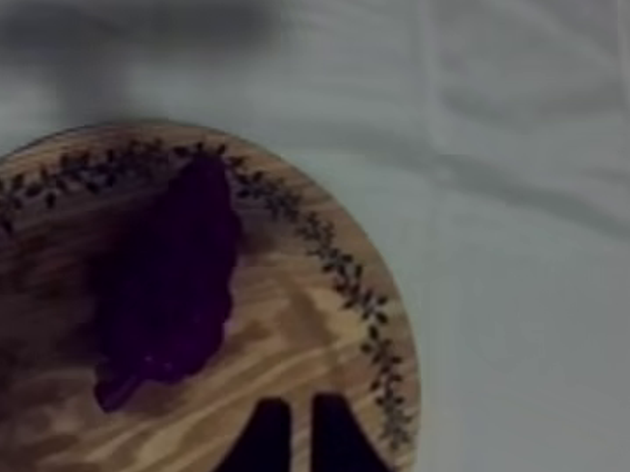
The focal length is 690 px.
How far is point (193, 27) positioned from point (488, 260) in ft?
0.746

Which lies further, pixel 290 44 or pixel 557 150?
pixel 557 150

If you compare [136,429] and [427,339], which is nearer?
[136,429]

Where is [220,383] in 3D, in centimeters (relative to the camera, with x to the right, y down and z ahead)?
(-5.1, 7.8, 35.6)

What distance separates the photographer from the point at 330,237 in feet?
1.234

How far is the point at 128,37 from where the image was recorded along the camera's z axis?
0.343 metres

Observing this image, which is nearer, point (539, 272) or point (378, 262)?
point (378, 262)

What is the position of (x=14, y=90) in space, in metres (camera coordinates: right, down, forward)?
(-0.153, -0.075, 0.320)

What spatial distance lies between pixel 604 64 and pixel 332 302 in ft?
0.914

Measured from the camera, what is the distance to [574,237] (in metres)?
0.449

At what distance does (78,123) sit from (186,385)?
14.8 cm

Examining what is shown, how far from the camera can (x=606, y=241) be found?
46.0 cm

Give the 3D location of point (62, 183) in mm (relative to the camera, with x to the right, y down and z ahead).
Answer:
(-126, -27, 324)

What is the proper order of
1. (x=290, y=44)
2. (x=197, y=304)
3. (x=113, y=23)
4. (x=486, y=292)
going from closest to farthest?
(x=197, y=304) < (x=113, y=23) < (x=290, y=44) < (x=486, y=292)

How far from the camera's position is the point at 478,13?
16.69 inches

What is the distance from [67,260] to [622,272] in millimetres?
377

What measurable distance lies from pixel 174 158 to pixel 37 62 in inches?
3.53

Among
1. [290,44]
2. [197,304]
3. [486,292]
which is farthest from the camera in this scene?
[486,292]

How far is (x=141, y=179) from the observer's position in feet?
1.118

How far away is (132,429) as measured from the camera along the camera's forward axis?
13.30 inches

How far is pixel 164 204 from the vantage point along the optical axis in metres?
0.319

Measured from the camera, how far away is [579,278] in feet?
1.475
